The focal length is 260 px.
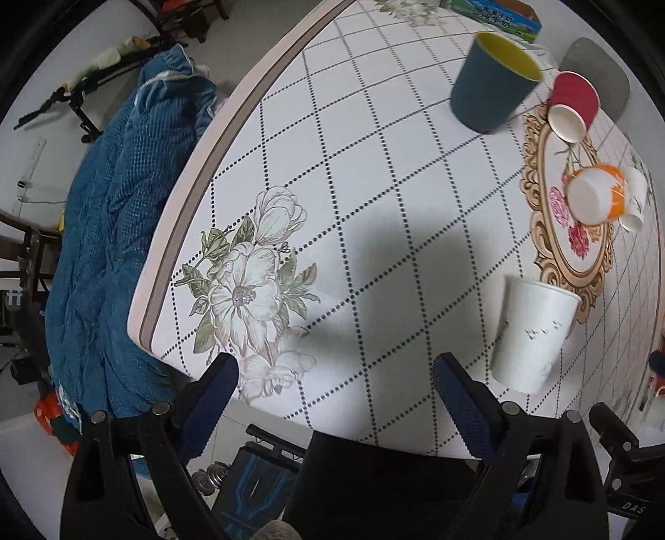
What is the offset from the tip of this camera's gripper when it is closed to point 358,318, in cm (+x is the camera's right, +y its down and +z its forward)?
(2.0, -0.4, 7.9)

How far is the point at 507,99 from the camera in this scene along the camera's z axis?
0.481ft

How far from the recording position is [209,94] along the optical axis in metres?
0.555

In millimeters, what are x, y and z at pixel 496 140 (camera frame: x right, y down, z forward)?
(182, -160, 211)

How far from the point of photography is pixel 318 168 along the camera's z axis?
0.218 m

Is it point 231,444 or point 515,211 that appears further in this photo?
point 231,444

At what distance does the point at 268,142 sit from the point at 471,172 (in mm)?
205

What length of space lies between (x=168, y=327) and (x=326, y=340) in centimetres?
16.1

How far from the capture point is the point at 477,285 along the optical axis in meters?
0.207

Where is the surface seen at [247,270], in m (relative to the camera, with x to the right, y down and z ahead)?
(-0.077, -0.011, 0.215)

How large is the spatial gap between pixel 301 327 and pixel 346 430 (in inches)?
4.16

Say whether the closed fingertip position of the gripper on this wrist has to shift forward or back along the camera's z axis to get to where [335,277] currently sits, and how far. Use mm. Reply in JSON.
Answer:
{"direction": "forward", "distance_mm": 82}

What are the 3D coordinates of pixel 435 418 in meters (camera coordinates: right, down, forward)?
(0.095, 0.128, 0.201)

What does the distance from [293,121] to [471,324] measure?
26.3cm

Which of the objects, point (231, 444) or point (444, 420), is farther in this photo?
point (231, 444)

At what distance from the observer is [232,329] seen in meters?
0.213

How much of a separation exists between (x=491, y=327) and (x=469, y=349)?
3.0 cm

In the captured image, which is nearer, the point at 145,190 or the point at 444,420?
the point at 444,420

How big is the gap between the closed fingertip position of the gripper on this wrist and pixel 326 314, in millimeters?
81

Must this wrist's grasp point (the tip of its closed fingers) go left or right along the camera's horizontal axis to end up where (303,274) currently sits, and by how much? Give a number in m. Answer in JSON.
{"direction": "left", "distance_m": 0.025}

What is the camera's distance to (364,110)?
0.718 ft

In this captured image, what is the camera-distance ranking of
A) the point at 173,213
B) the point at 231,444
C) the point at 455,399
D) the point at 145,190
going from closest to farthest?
the point at 455,399 < the point at 173,213 < the point at 145,190 < the point at 231,444

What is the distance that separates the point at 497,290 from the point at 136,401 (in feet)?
3.465

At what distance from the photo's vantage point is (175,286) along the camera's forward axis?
218 mm

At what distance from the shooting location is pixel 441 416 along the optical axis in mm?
201

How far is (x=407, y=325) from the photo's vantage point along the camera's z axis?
0.681 ft

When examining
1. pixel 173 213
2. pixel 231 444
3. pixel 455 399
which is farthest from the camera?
pixel 231 444
